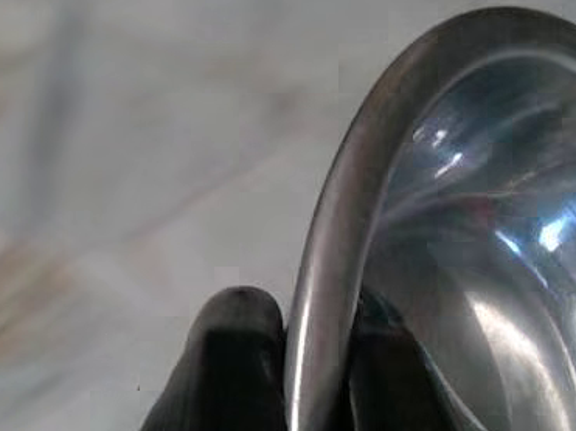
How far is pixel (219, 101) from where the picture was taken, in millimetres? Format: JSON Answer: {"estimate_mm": 829}
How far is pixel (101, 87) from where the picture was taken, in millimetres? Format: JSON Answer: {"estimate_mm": 832}
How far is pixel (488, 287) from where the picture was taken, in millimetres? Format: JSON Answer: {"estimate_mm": 166}
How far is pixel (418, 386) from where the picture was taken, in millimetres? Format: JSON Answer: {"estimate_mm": 66}
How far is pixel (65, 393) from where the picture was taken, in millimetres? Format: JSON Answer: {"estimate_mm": 734}
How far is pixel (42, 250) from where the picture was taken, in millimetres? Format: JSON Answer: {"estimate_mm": 776}
